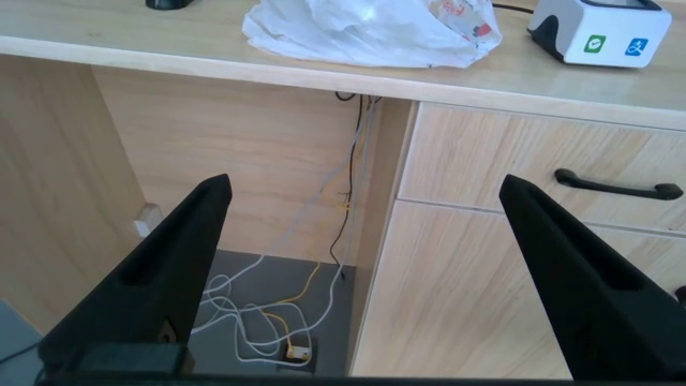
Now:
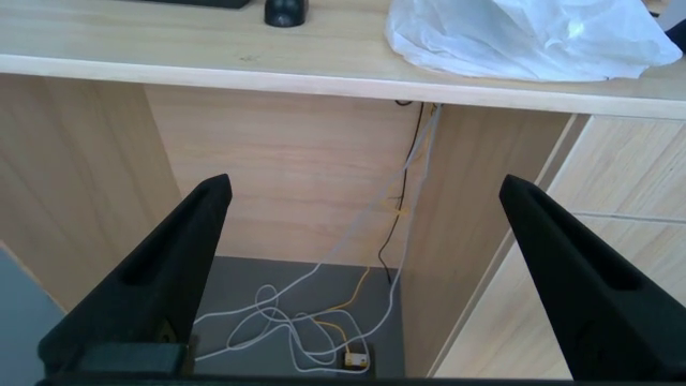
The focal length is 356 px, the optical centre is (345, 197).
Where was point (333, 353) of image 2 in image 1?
[276, 344]
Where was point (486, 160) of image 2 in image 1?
[387, 152]
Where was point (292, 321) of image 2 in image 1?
[240, 311]
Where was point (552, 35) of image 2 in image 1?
[345, 17]
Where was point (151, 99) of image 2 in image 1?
[100, 82]
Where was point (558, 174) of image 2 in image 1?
[407, 162]
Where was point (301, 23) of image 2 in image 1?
[182, 6]
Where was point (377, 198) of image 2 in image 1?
[326, 193]
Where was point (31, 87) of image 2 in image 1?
out of view
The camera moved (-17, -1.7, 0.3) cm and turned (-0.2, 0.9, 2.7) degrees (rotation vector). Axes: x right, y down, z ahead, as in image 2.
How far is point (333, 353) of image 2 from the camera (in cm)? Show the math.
Match in image 1: (276, 344)
Lens distortion: small
Corrected for the turn = (276, 344) rotated by (0.2, -0.9, -2.7) degrees = (277, 346)
Parallax in x = 277 − 333 = -56 px
Pixels from centre = 277 − 345 = -68 px
Depth = (focal length × move right − pixels from centre × move ahead) / parallax = (356 × (-17) − (-68) × 0.3) / (-56) = (-6052 − (-20.4)) / (-56) = -6031.6 / (-56) = 107.7 cm
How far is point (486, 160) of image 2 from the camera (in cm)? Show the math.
Match in image 1: (387, 152)
Lens distortion: small
Corrected for the turn = (387, 152) rotated by (0.2, -0.9, -2.7) degrees = (379, 149)
Parallax in x = 379 − 486 = -107 px
Pixels from centre = 379 − 345 = 34 px
Depth = (focal length × move right − pixels from centre × move ahead) / parallax = (356 × (-17) − 34 × 0.3) / (-107) = (-6052 − 10.2) / (-107) = -6062.2 / (-107) = 56.7 cm
